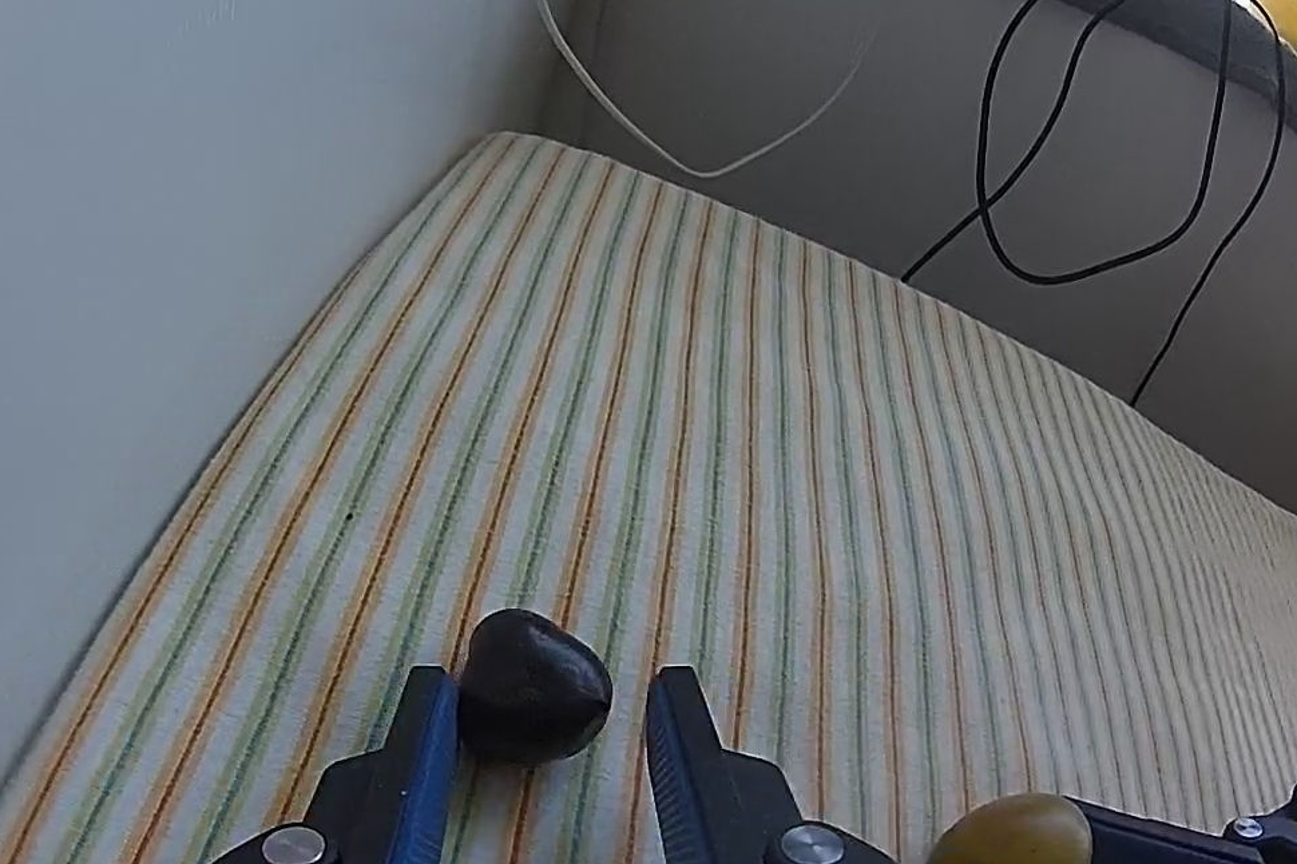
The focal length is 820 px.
Turn this picture upside down. Is the yellow-green fruit @ [996, 851] then on the left or right of the dark fruit @ [536, 693]?
[1] left
[2] right
1
With a dark bar growing down from the image's top, would the dark fruit @ [536, 693] stay uncovered longer than the yellow-green fruit @ [996, 851]?
[1] no
[2] yes
1
To crop this photo so the dark fruit @ [536, 693] is cut out but the yellow-green fruit @ [996, 851] stays in, which side should be trimmed: right or left?
[1] right
[2] left
2
